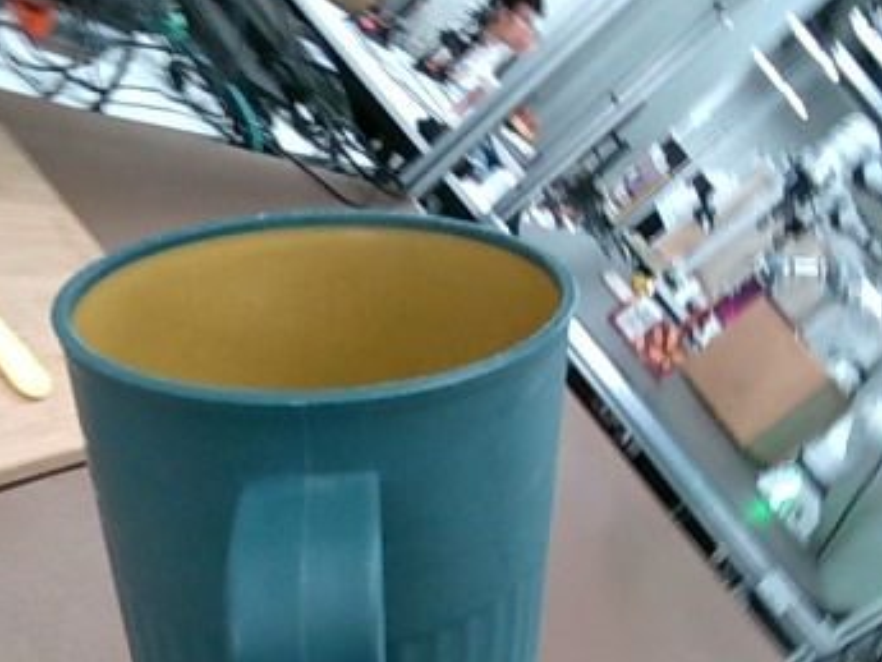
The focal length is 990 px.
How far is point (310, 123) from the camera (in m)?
1.32
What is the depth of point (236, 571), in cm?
12.0
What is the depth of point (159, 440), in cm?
12.9
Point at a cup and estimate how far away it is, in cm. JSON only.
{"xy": [320, 394], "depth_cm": 12.5}
